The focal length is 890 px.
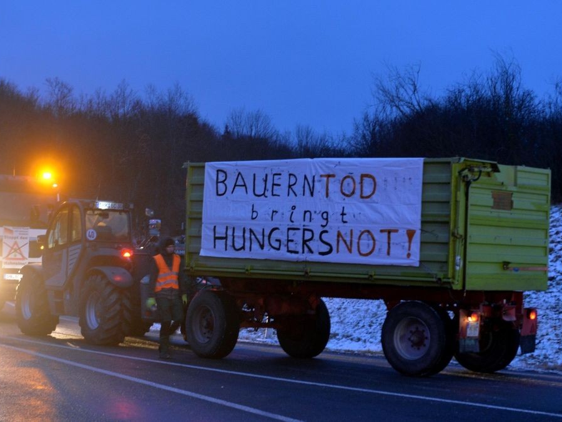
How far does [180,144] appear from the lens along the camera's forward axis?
61.3m

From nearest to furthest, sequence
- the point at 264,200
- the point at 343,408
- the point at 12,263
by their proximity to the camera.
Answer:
the point at 343,408, the point at 264,200, the point at 12,263

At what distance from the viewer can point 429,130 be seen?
29006 millimetres

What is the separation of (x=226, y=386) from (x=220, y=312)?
10.8 feet

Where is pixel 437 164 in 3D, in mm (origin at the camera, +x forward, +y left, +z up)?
(11564, -2006, 593)

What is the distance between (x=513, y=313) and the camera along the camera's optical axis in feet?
39.8

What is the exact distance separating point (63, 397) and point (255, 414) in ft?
7.15

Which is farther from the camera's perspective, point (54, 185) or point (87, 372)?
point (54, 185)

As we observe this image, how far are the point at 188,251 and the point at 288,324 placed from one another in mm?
1993

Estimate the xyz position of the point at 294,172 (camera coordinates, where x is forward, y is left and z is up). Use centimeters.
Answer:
(1282, -19, 55)

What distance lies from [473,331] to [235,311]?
3786 mm

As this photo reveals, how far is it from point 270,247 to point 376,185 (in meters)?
1.91

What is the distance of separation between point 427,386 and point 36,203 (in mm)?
12783

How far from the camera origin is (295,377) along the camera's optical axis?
11.4m

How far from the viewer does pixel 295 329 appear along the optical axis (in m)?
14.4

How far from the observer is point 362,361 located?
14414mm

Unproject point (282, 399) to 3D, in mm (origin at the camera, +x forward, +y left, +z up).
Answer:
(9398, -16, -1975)

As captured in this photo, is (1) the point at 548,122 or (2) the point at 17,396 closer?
(2) the point at 17,396

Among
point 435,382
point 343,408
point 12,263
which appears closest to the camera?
point 343,408

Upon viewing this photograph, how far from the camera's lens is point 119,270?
50.3 feet

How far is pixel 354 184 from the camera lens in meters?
12.3

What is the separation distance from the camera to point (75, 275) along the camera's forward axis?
16209mm

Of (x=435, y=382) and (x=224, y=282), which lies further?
(x=224, y=282)
